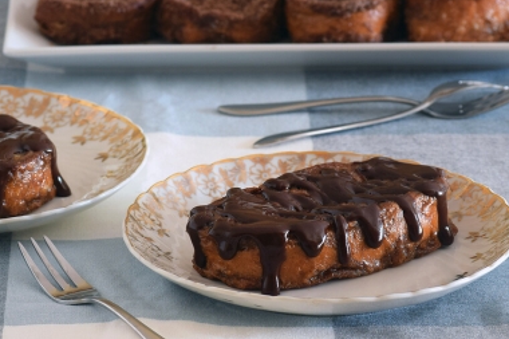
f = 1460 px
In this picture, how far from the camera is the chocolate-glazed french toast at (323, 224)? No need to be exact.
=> 61 centimeters
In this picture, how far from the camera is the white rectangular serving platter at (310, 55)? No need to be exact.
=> 83 centimeters
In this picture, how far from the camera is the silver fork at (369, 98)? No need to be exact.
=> 80 centimeters
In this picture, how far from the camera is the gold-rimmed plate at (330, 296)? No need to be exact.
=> 62 centimeters
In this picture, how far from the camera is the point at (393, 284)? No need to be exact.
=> 62 centimeters
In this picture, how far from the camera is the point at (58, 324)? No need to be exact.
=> 63 centimeters
